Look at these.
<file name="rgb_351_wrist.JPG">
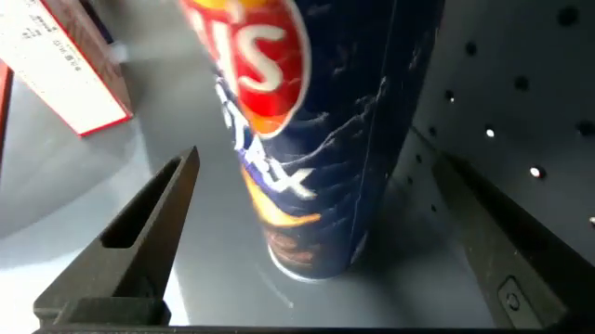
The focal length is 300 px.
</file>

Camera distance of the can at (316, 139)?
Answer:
3.3 inches
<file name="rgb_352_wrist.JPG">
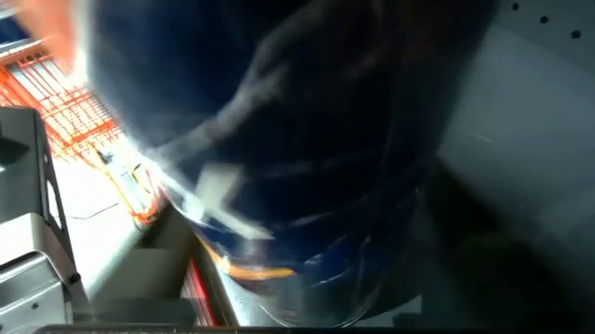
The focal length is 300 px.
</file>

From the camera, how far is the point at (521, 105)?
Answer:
8.5 inches
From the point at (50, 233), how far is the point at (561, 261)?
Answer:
17.2 inches
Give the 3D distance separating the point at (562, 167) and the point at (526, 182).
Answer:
1.0 inches
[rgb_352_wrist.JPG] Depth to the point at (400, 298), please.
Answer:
6.0 inches
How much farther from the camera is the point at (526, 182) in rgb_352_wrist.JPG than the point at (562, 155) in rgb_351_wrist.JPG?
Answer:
3.0 inches
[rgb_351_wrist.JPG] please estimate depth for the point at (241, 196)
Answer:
9.4 inches
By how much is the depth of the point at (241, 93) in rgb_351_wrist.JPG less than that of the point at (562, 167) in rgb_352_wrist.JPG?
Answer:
4.2 inches
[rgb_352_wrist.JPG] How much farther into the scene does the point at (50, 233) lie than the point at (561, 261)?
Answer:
6.7 inches
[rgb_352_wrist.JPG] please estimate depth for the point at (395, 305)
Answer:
5.9 inches
